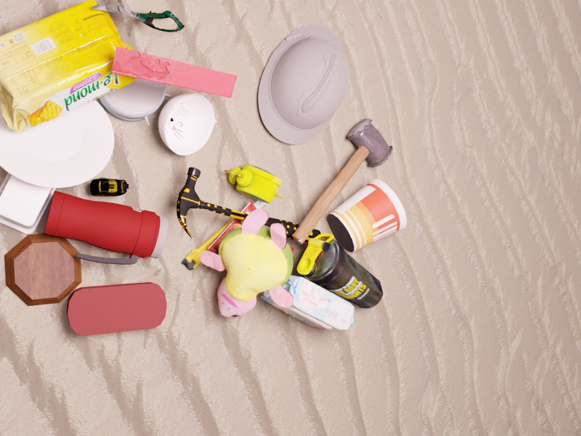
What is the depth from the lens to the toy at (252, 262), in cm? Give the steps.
Opposite edges: (248, 214), (247, 312)
Actual size across the line of sight ≈ 18.0 cm
Size in the image = √((248 - 247)² + (312 - 214)²) = 98 px
Focal length ≈ 560 px
Depth = focal length × actual size / size in the image = 560 × 18.0 / 98 = 102.9 cm
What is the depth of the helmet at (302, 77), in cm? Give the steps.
Opposite edges: (301, 27), (301, 144)
Actual size across the line of sight ≈ 23.3 cm
Size in the image = 144 - 27 = 117 px
Depth = focal length × actual size / size in the image = 560 × 23.3 / 117 = 111.5 cm
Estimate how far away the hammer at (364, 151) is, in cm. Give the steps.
Opposite edges: (292, 237), (387, 142)
Actual size across the line of sight ≈ 27.6 cm
Size in the image = √((387 - 292)² + (237 - 142)²) = 134 px
Depth = focal length × actual size / size in the image = 560 × 27.6 / 134 = 115.3 cm
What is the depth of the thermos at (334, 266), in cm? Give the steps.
Opposite edges: (304, 251), (382, 294)
Actual size across the line of sight ≈ 18.3 cm
Size in the image = √((382 - 304)² + (294 - 251)²) = 89 px
Depth = focal length × actual size / size in the image = 560 × 18.3 / 89 = 115.1 cm
